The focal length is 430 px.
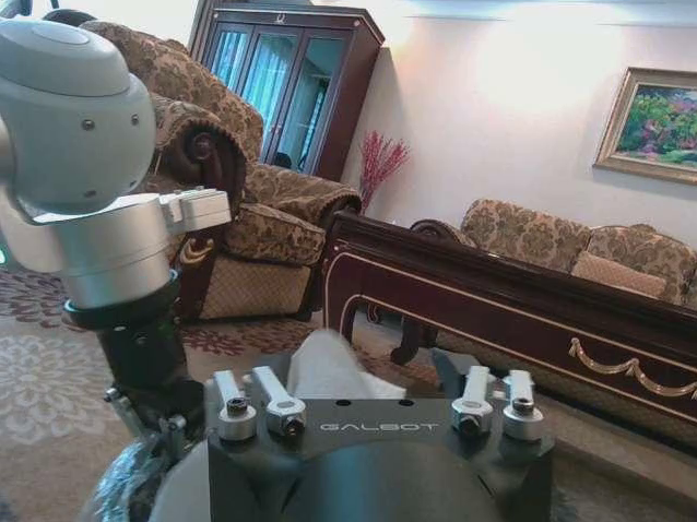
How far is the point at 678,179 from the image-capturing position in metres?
2.620

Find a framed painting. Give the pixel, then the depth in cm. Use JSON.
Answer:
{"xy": [653, 121], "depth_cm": 269.5}

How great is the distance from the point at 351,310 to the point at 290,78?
2.839m

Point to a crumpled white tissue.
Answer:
(328, 368)

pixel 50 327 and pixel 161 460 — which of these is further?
pixel 50 327

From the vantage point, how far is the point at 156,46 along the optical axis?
66.47 inches

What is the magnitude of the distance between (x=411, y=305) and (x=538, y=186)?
7.537ft

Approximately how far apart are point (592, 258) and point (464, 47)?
1.868 meters

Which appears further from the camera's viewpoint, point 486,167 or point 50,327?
point 486,167

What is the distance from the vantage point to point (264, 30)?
11.788 ft

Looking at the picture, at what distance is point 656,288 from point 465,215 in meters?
1.139

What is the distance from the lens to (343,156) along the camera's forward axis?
3.552m

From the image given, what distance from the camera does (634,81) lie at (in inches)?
108.21

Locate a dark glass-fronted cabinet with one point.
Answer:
[288, 82]

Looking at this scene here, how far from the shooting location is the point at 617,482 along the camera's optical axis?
1242mm

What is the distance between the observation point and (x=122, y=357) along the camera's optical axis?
270 mm

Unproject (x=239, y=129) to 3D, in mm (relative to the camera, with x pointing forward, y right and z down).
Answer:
(2096, -536, -648)

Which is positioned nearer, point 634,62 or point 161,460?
point 161,460

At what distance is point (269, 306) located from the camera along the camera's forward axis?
5.681 feet

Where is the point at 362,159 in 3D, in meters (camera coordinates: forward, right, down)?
(3.547, 0.110, -0.836)
